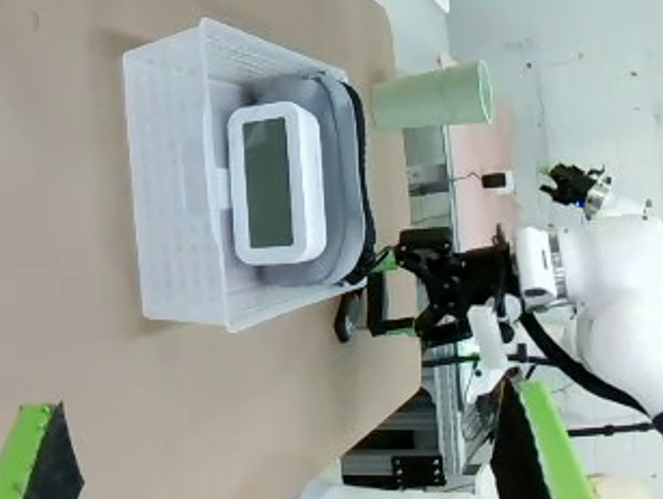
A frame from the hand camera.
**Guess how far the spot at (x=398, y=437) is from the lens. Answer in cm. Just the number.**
229.4

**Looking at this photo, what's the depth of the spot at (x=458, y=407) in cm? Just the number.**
205.7

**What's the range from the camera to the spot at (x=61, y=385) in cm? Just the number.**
46.0

